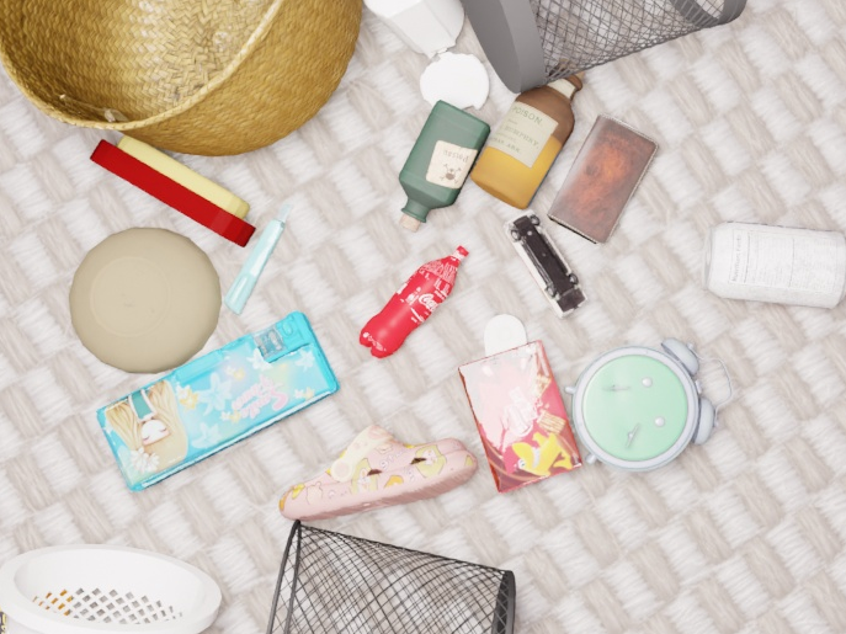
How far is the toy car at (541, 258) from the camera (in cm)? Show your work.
Edges: (516, 218), (576, 309)
Actual size across the line of sight ≈ 11.1 cm
Apparent size = sqrt((576 - 516)^2 + (309 - 218)^2) = 109 px
Focal length ≈ 1130 px
Distance from the camera = focal length * actual size / apparent size = 1130 * 11.1 / 109 = 115.1 cm
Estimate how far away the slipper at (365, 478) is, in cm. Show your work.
Edges: (279, 501), (477, 462)
Actual size across the line of sight ≈ 19.8 cm
Apparent size = sqrt((477 - 279)^2 + (501 - 462)^2) = 202 px
Distance from the camera = focal length * actual size / apparent size = 1130 * 19.8 / 202 = 110.8 cm
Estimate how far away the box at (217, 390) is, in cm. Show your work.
Edges: (111, 451), (321, 345)
Actual size across the line of sight ≈ 23.5 cm
Apparent size = sqrt((321 - 111)^2 + (451 - 345)^2) = 235 px
Distance from the camera = focal length * actual size / apparent size = 1130 * 23.5 / 235 = 113.0 cm
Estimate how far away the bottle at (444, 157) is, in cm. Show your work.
Edges: (466, 111), (407, 227)
Actual size across the line of sight ≈ 13.2 cm
Apparent size = sqrt((466 - 407)^2 + (227 - 111)^2) = 130 px
Distance from the camera = focal length * actual size / apparent size = 1130 * 13.2 / 130 = 114.7 cm
